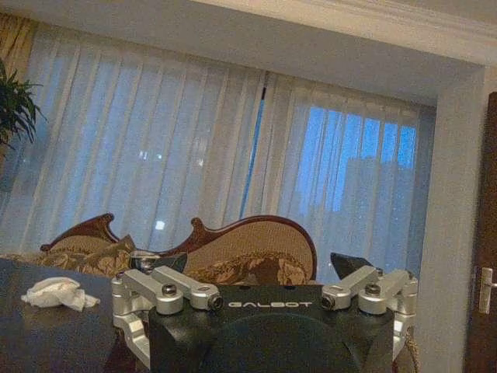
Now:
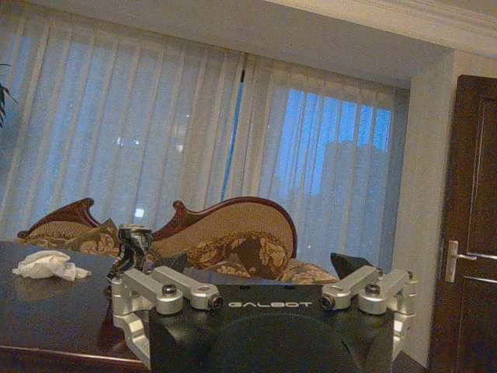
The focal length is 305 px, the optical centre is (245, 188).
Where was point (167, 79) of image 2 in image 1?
[189, 97]
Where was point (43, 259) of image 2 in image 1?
[51, 287]
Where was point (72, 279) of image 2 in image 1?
[80, 309]
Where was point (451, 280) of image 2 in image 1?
[486, 311]
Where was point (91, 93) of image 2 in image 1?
[116, 111]
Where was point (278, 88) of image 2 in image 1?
[299, 105]
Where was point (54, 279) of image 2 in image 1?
[62, 308]
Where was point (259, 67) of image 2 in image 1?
[281, 84]
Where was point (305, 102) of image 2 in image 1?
[327, 119]
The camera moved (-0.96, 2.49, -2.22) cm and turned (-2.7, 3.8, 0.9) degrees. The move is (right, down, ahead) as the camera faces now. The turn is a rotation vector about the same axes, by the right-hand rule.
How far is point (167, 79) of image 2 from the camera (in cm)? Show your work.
In image 1: (189, 97)
Lens distortion: small
With the camera's turn undone = (189, 97) rotated by (2.7, -3.8, -0.9) degrees = (165, 81)
Parallax in x = 165 - 167 = -2 px, too small to triangulate
Estimated depth ≈ 266.2 cm
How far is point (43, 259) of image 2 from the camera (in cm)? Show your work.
In image 1: (51, 287)
Lens distortion: small
With the camera's turn undone = (51, 287) rotated by (2.7, -3.8, -0.9) degrees = (26, 279)
Parallax in y = 279 - 259 = 20 px
Pixels from centre = 279 - 188 = 91 px
Depth = (focal length · move down - pixels from centre · move ahead) / parallax = (305 · 2.49 - 91 · (-2.22)) / 20 = (759.45 - (-202.02)) / 20 = 961.47 / 20 = 48.1 cm
